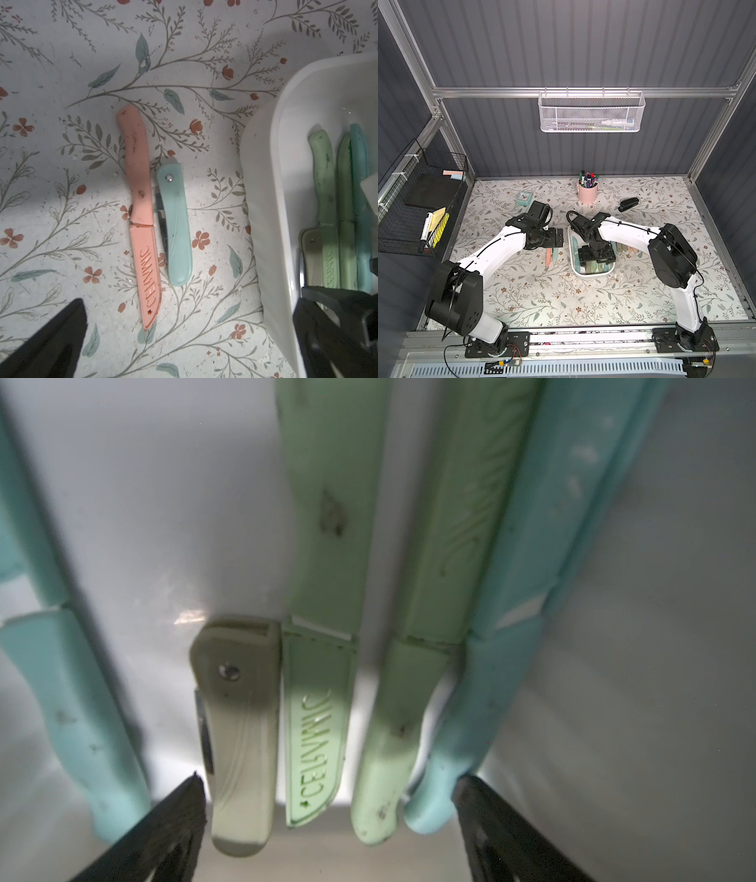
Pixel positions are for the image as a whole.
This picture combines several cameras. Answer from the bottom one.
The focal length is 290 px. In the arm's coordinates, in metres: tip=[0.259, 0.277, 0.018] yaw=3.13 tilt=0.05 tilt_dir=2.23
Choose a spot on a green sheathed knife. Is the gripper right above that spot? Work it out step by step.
Green sheathed knife: at (316, 733)
Spot straight below the gripper: (338, 792)
Gap right in the picture ≈ -0.006 m
Gap up in the picture ≈ 0.027 m
Picture right, in the arm's axes = (cos(yaw), sin(yaw)) = (cos(3.13), sin(3.13)) = (-1.000, 0.012)
Picture up, in the arm's axes = (-sin(yaw), cos(yaw)) = (-0.012, -1.000)
Move = gap right · picture right + gap up · picture up = -0.006 · (-1.000, 0.012) + 0.027 · (-0.012, -1.000) = (0.006, -0.027) m
New position = tip + move = (0.259, 0.277) + (0.006, -0.027) = (0.265, 0.250) m
Length of the move = √(0.006² + (-0.027)²) = 0.028 m
Lined up (within 0.02 m)? 0.028 ≥ 0.02, so no
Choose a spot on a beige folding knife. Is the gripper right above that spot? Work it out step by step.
Beige folding knife: at (241, 755)
Spot straight below the gripper: (338, 792)
Gap right in the picture ≈ -0.027 m
Gap up in the picture ≈ 0.024 m
Picture right, in the arm's axes = (cos(yaw), sin(yaw)) = (cos(3.13), sin(3.13)) = (-1.000, 0.012)
Picture up, in the arm's axes = (-sin(yaw), cos(yaw)) = (-0.012, -1.000)
Move = gap right · picture right + gap up · picture up = -0.027 · (-1.000, 0.012) + 0.024 · (-0.012, -1.000) = (0.027, -0.024) m
New position = tip + move = (0.259, 0.277) + (0.027, -0.024) = (0.286, 0.253) m
Length of the move = √(0.027² + (-0.024)²) = 0.036 m
Lined up (within 0.02 m)? 0.036 ≥ 0.02, so no
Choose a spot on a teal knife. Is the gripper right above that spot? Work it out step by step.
Teal knife: at (72, 706)
Spot straight below the gripper: (338, 792)
Gap right in the picture ≈ -0.070 m
Gap up in the picture ≈ 0.037 m
Picture right, in the arm's axes = (cos(yaw), sin(yaw)) = (cos(3.13), sin(3.13)) = (-1.000, 0.012)
Picture up, in the arm's axes = (-sin(yaw), cos(yaw)) = (-0.012, -1.000)
Move = gap right · picture right + gap up · picture up = -0.070 · (-1.000, 0.012) + 0.037 · (-0.012, -1.000) = (0.070, -0.038) m
New position = tip + move = (0.259, 0.277) + (0.070, -0.038) = (0.329, 0.239) m
Length of the move = √(0.070² + (-0.038)²) = 0.080 m
Lined up (within 0.02 m)? 0.080 ≥ 0.02, so no
